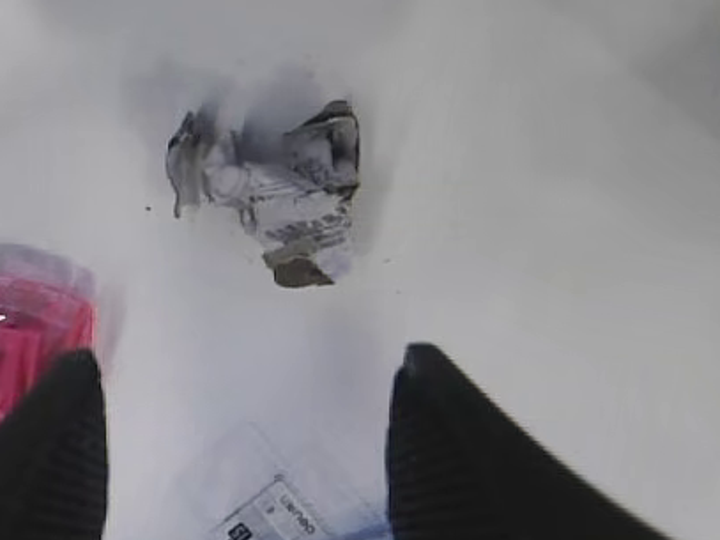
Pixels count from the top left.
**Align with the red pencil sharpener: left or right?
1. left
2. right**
1

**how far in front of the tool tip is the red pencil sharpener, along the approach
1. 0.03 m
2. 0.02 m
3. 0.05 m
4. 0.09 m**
4

